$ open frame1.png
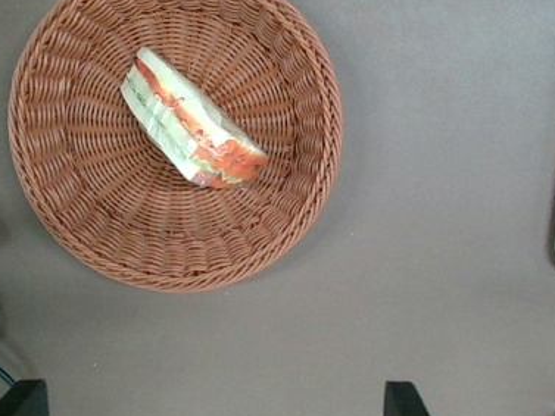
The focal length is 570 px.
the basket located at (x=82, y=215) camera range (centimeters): 53.0
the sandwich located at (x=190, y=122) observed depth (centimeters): 44.0
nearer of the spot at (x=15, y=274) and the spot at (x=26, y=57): spot at (x=26, y=57)
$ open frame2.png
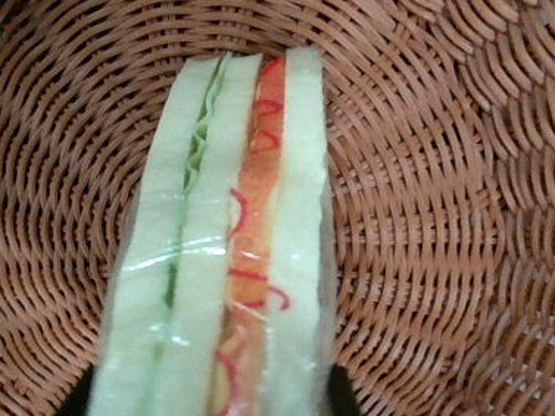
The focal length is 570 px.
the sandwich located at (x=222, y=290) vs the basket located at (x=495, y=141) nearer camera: sandwich
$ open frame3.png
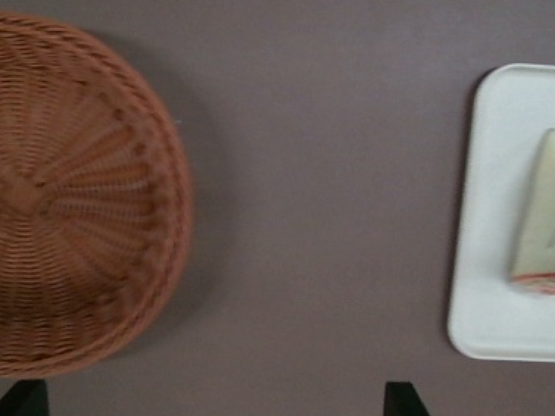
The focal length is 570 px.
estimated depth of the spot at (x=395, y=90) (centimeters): 49.0
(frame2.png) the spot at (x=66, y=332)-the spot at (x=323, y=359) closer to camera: spot at (x=323, y=359)
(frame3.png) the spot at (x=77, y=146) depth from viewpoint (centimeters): 47.3
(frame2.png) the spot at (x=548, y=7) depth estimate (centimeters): 15.9
